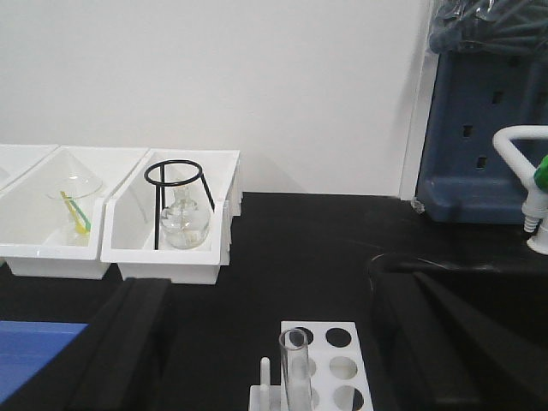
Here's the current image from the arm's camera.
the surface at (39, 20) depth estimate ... 696mm
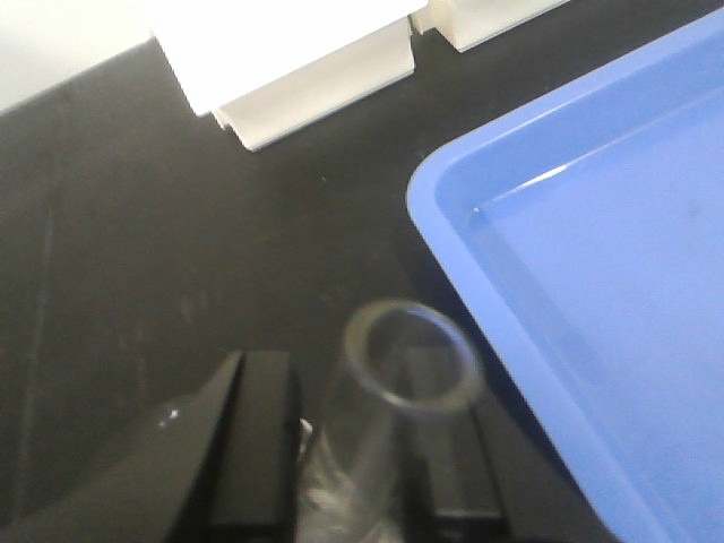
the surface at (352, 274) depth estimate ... 289mm
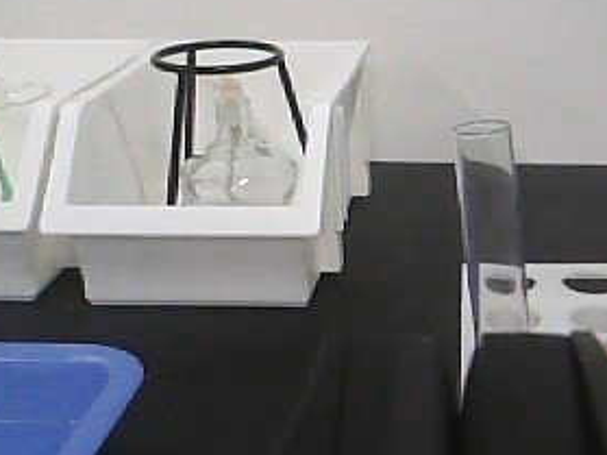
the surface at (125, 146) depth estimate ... 696mm
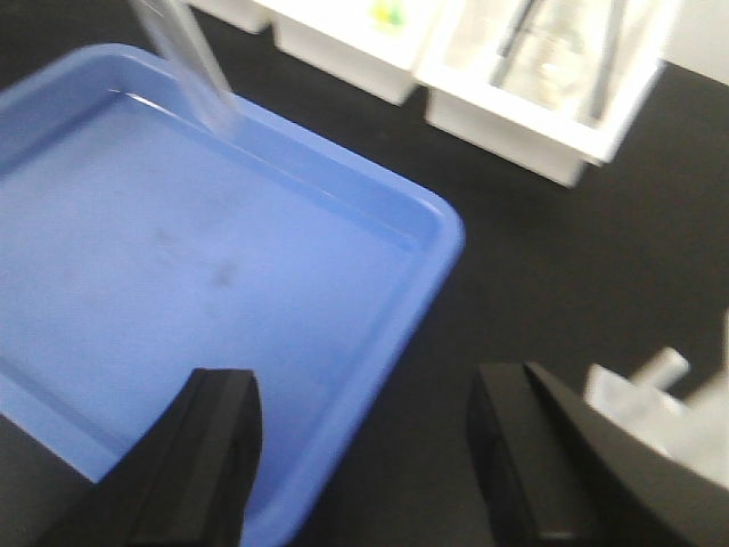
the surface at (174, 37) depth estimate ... 249mm
